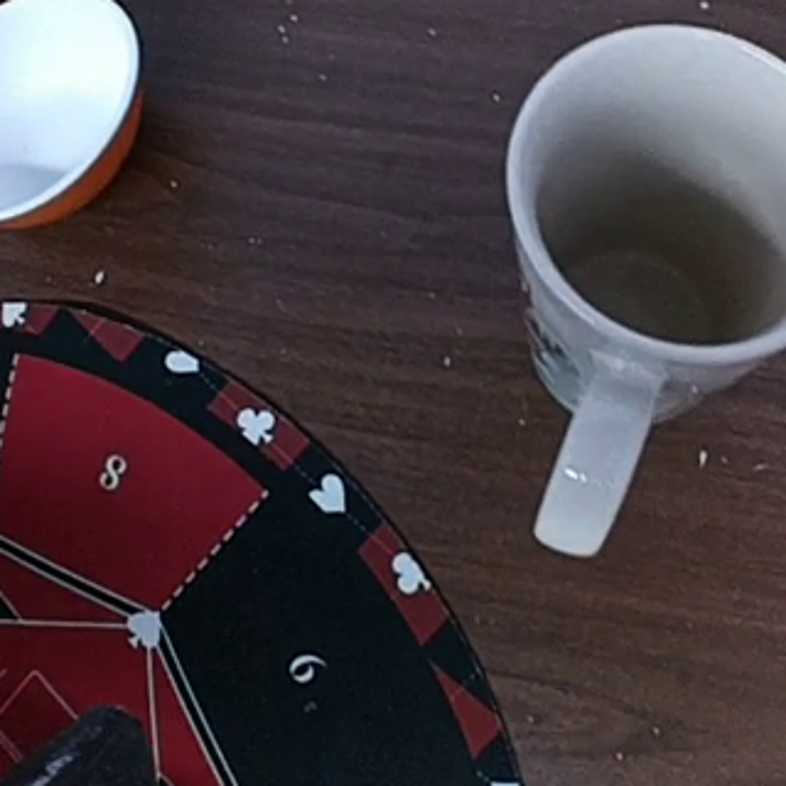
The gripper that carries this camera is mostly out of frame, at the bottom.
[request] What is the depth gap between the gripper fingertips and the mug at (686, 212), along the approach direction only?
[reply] Estimated 21.5cm.
